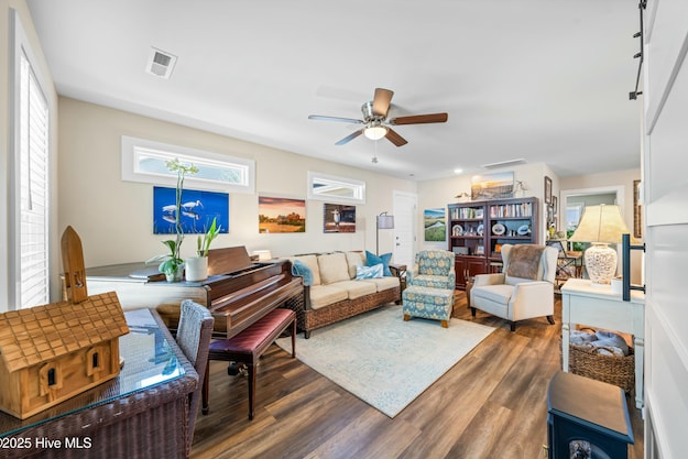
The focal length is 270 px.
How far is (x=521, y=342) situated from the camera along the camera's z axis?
3.00 meters

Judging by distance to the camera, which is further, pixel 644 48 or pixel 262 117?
pixel 262 117

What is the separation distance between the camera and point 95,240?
2.69m

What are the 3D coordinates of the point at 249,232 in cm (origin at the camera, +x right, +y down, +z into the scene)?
(-136, 5, 381)

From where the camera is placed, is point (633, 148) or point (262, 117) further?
point (633, 148)

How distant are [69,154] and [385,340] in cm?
372

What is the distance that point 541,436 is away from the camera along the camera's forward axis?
165cm

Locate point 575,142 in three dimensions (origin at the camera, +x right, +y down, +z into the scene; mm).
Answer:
(3244, -1220, 3737)

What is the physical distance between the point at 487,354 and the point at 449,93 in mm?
2592

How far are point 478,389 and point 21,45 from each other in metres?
3.67

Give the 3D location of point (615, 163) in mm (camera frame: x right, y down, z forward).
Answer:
(4954, -1202, 4852)

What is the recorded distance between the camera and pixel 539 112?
281cm

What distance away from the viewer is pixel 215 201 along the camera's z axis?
3467mm

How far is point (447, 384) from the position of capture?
220 centimetres

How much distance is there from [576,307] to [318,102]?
2864mm

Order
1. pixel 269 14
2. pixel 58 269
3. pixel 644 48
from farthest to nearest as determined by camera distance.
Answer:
1. pixel 58 269
2. pixel 269 14
3. pixel 644 48

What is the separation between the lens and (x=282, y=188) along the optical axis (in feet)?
13.8

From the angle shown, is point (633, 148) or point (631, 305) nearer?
point (631, 305)

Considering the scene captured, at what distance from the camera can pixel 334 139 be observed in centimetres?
366

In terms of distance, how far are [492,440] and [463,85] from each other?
2631 mm

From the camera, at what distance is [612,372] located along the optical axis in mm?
2047

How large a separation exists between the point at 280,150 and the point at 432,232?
420 cm

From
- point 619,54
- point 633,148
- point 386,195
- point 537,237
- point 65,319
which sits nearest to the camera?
point 65,319
